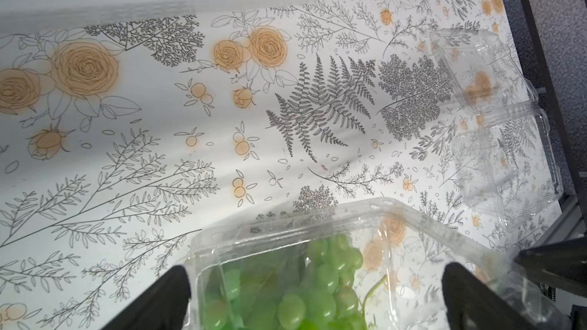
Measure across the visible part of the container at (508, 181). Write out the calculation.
Physical size ~ 18.1 cm
Endpoints: (492, 111), (519, 225)
Apparent size = sqrt((519 - 492)**2 + (225 - 111)**2) = 117 px
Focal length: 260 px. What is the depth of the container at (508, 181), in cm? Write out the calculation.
Depth = focal length * physical size / apparent size = 260 * 18.1 / 117 = 40.2 cm
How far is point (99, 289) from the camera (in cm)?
18.3
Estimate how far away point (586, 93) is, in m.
0.478
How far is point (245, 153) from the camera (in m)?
0.241
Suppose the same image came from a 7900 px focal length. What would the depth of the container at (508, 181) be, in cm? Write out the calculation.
Depth = focal length * physical size / apparent size = 7900 * 18.1 / 117 = 1222.1 cm
